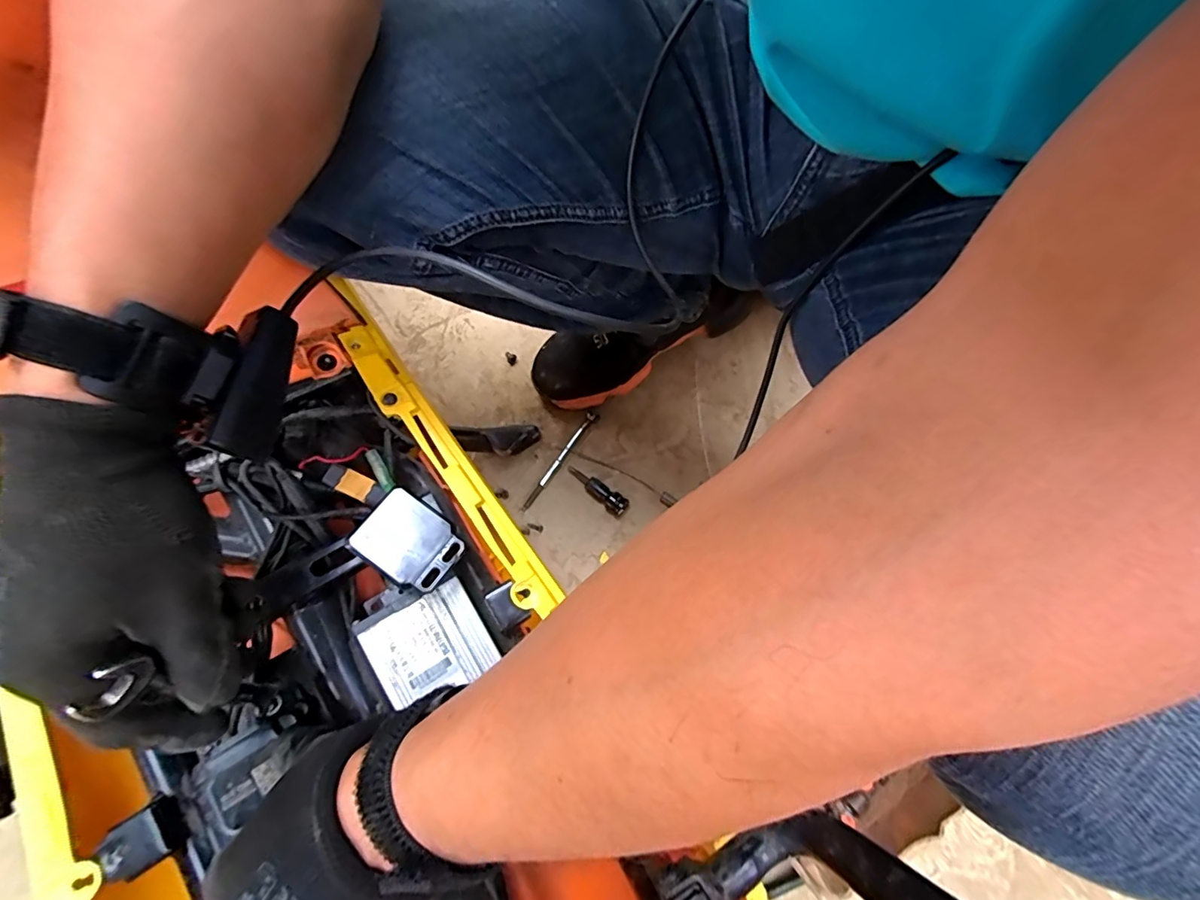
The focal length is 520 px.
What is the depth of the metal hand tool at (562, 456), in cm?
58.6
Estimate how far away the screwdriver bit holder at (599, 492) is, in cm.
57.3
